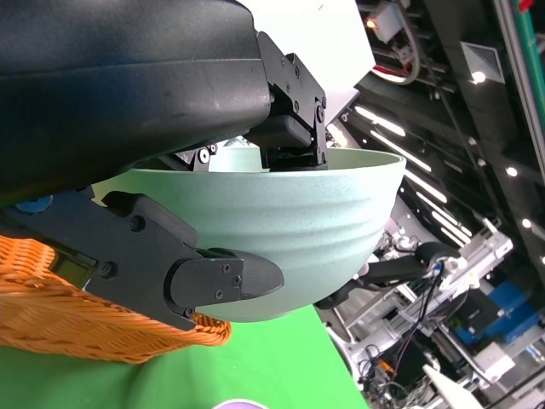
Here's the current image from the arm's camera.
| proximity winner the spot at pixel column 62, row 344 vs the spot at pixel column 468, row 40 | The spot at pixel column 62, row 344 |
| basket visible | Yes |
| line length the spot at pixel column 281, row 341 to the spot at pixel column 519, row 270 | 7.29 meters |
